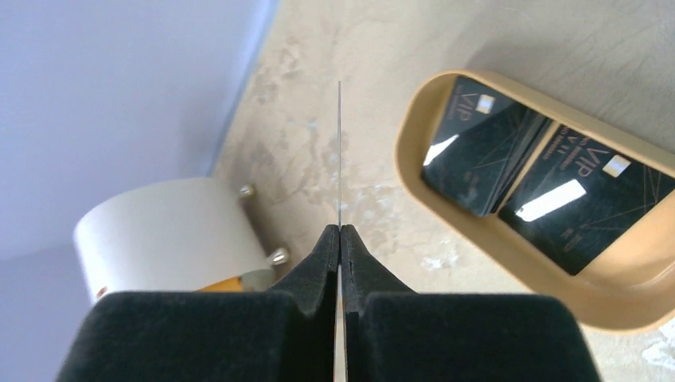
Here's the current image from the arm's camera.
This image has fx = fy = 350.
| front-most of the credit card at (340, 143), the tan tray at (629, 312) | the tan tray |
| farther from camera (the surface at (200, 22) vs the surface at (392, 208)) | the surface at (200, 22) |
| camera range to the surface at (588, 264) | 0.223 m |
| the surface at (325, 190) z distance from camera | 0.427 m |
